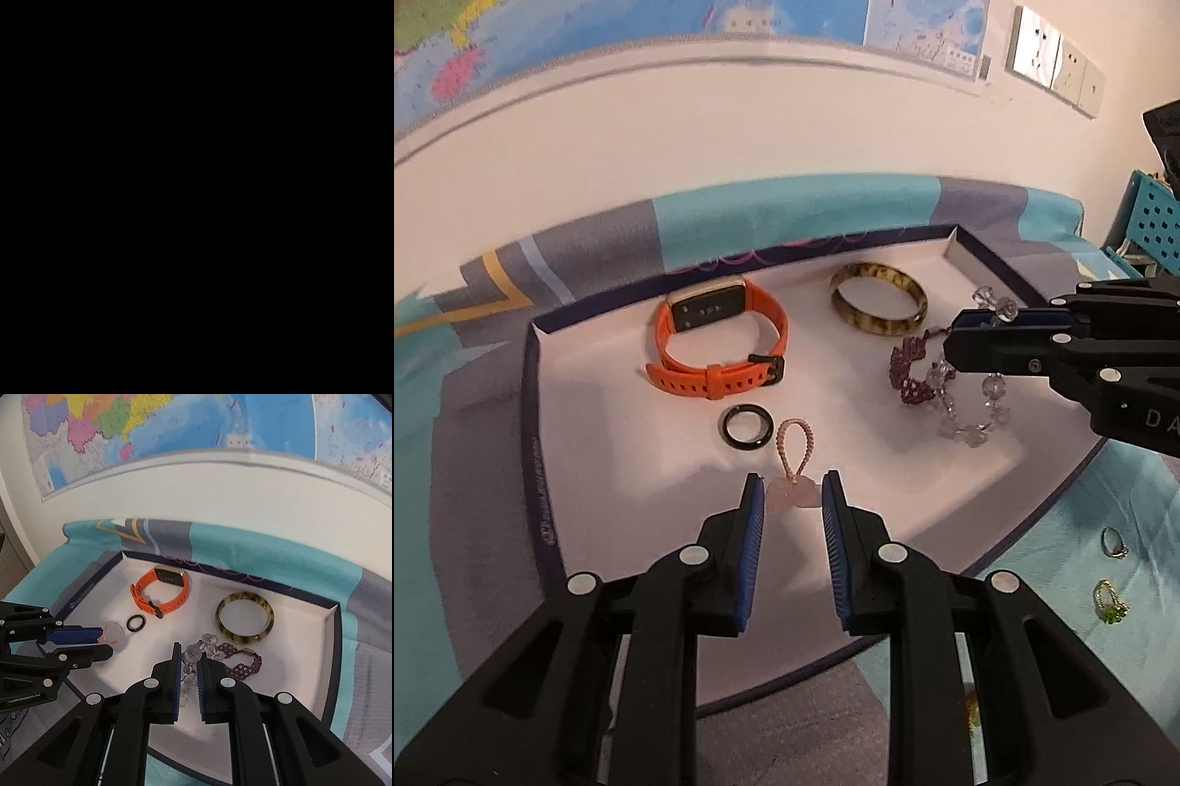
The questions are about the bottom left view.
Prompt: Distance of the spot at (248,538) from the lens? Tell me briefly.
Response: About 0.234m from the camera.

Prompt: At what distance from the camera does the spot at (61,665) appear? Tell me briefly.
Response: It's roughly 0.101m from the lens.

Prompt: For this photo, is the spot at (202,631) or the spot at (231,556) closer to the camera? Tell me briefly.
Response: The spot at (202,631), by the look of it.

